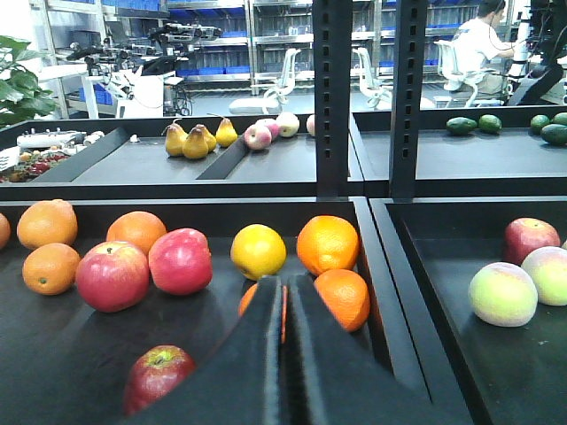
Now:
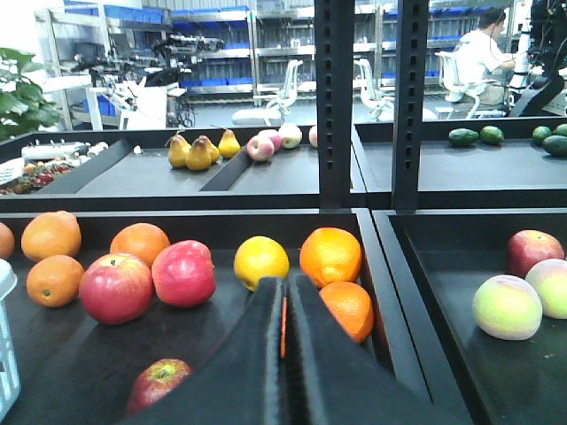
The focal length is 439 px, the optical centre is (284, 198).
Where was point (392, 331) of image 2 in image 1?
[388, 318]
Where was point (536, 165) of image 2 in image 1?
[534, 153]
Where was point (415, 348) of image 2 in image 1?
[410, 334]
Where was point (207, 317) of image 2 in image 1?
[204, 304]
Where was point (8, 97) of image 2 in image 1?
[3, 86]
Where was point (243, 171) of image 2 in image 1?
[240, 159]
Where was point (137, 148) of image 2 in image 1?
[134, 136]
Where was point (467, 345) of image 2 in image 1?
[462, 332]
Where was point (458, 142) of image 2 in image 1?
[456, 130]
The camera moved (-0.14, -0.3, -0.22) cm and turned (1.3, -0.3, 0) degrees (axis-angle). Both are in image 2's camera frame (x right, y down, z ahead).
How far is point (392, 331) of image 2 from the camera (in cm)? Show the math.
Same point in image 1: (388, 318)
Lens distortion: small
With the camera's turn undone = (388, 318) rotated by (-1.3, 0.3, 0) degrees = (391, 329)
Parallax in y = 329 - 331 = -2 px, too small to triangulate
Estimated depth: about 45.6 cm
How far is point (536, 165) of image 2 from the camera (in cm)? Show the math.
Same point in image 1: (534, 153)
Lens distortion: small
With the camera's turn undone = (534, 153) rotated by (-1.3, 0.3, 0) degrees = (537, 163)
Parallax in y = 163 - 165 = -2 px, too small to triangulate
Estimated depth: about 119.2 cm
